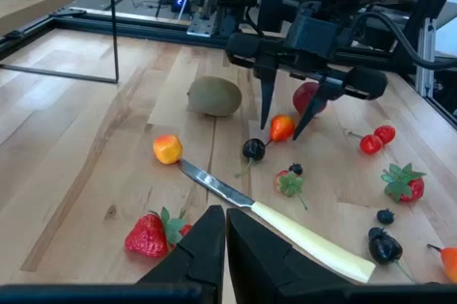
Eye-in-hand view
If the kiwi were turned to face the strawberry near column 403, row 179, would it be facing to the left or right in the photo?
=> right
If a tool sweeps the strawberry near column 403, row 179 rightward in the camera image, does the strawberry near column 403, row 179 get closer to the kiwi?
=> no
